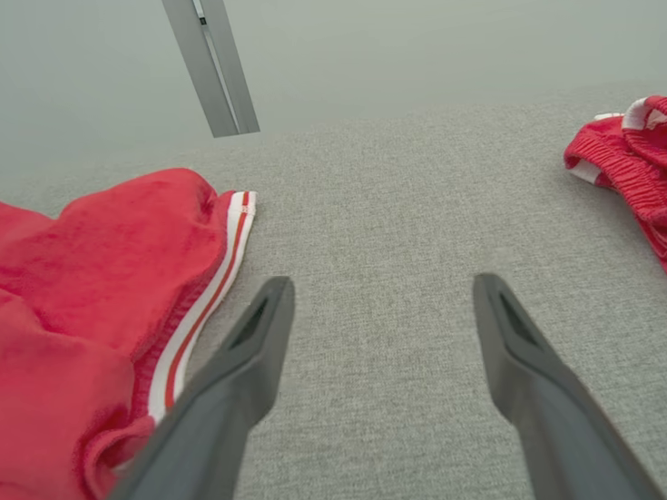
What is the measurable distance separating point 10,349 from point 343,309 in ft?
0.418

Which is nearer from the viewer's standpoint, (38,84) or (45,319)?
(45,319)

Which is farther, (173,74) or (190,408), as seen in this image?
(173,74)

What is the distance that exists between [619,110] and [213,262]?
0.331m

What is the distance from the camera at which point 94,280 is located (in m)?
0.210

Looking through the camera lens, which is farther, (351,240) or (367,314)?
(351,240)

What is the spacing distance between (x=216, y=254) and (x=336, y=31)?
519 mm

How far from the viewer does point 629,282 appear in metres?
0.196

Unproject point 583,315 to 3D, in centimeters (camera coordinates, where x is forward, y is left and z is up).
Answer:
(18.7, -10.9, -2.9)

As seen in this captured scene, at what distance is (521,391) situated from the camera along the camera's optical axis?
0.254ft

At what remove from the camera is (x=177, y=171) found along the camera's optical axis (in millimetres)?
248

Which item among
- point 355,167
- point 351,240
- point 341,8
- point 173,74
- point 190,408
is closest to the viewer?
point 190,408

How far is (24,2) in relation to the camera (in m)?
0.599

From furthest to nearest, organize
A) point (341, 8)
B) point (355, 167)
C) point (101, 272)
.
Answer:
point (341, 8) > point (355, 167) > point (101, 272)

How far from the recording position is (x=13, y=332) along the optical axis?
163 mm

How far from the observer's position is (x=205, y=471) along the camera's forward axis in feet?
0.211

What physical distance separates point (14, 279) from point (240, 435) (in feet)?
0.618

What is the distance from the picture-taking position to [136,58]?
64.8 cm

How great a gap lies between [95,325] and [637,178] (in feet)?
0.867

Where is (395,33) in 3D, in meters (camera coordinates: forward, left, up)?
(0.625, -0.087, 0.306)

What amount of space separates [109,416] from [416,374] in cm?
11.0

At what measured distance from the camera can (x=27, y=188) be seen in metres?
0.374

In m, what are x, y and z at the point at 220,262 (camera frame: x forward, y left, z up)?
(0.216, 0.053, -0.006)
